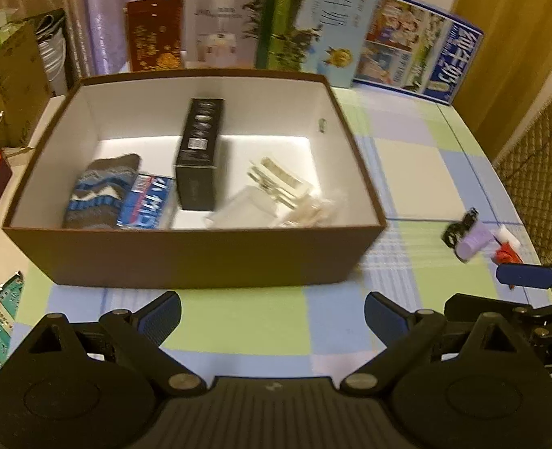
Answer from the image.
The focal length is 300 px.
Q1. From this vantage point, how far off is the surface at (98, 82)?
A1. 32.5 cm

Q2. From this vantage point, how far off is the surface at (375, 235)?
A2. 24.8 cm

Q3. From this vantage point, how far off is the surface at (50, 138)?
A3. 26.2 cm

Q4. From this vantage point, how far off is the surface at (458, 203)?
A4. 44.1 cm

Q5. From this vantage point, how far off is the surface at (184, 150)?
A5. 30.9 cm

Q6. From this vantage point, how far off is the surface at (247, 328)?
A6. 29.2 cm

